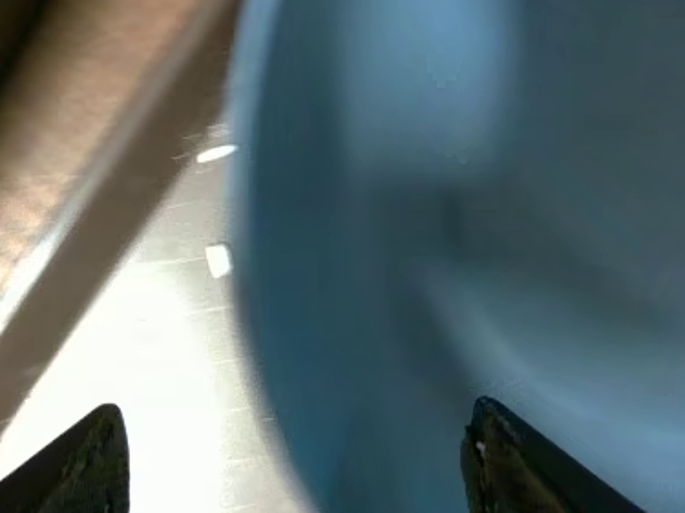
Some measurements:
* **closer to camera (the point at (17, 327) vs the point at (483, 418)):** the point at (483, 418)
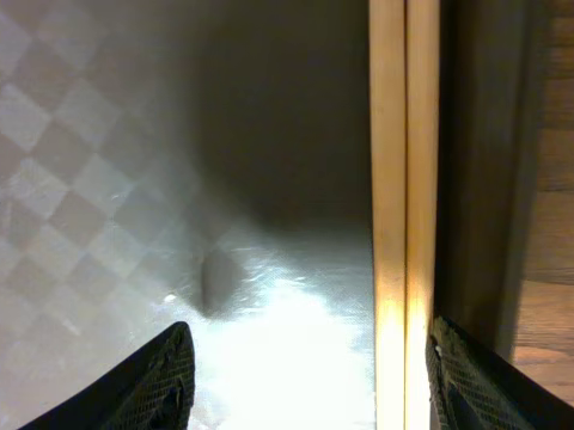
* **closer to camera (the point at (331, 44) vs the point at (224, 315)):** the point at (331, 44)
